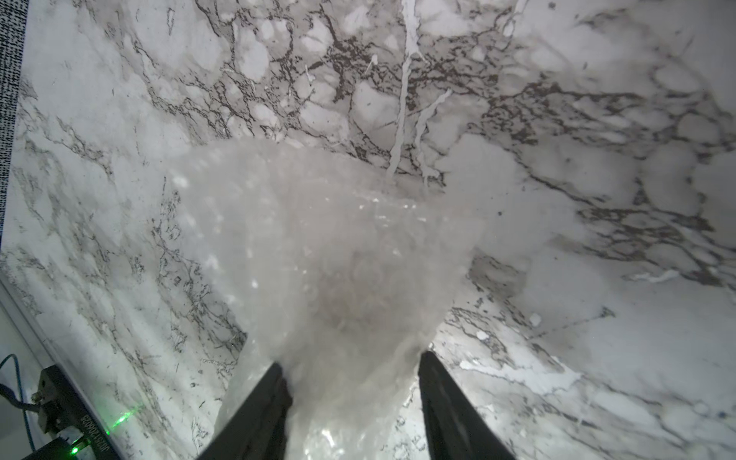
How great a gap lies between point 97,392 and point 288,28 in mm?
367

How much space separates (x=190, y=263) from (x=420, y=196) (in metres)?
0.176

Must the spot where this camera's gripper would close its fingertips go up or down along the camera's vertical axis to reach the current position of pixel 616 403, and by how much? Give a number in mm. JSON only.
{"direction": "down", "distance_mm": 19}

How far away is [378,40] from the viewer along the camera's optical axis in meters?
0.132

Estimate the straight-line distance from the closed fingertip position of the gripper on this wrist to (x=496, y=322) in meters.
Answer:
0.070

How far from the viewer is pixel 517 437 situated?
0.122 meters

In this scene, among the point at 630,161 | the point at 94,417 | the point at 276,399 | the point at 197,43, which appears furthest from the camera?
the point at 94,417

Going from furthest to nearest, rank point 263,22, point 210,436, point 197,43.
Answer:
point 210,436 > point 197,43 > point 263,22

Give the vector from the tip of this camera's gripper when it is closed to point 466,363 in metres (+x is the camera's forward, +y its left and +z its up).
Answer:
(0.032, -0.053, -0.014)

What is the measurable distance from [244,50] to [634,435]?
26.6 cm

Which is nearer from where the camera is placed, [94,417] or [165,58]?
[165,58]

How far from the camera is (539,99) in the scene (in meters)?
0.109

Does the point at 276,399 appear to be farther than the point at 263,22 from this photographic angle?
No

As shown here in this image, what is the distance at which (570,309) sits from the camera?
0.110 m

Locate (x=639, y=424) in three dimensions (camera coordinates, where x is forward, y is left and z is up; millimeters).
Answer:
(105, -114, -76)

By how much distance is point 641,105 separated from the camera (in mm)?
97

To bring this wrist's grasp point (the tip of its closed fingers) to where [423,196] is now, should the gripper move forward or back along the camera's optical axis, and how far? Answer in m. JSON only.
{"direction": "forward", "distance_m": 0.034}

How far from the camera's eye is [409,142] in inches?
5.11

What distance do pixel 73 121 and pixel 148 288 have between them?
16.7 centimetres

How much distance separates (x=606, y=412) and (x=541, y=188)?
9.2 cm

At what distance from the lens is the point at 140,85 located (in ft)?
0.658

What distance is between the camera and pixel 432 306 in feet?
0.414

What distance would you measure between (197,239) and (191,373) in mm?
102

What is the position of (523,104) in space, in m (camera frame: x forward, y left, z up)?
(0.111, -0.071, 0.048)

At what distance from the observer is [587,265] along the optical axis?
0.107 metres

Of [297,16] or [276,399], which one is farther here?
[297,16]

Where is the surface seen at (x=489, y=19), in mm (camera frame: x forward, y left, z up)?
(113, -58, 84)
